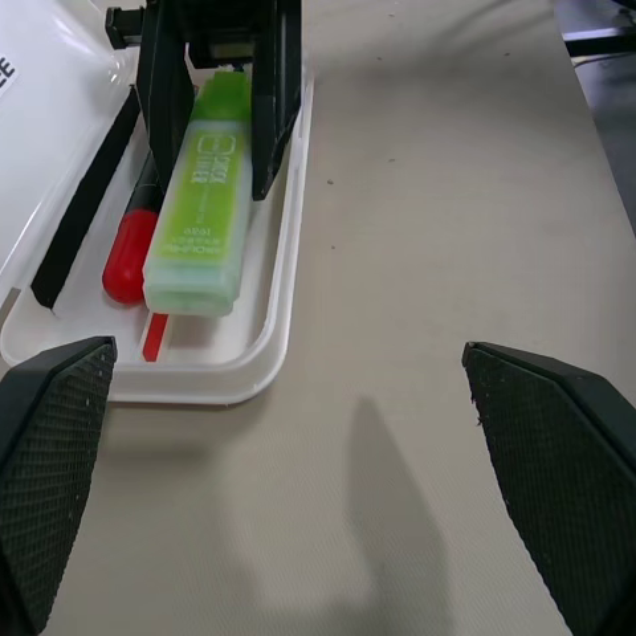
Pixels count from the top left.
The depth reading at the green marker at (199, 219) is 14.9 centimeters.
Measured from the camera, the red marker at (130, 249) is 16.9 centimeters away.
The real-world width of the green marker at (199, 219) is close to 2.5 centimeters.
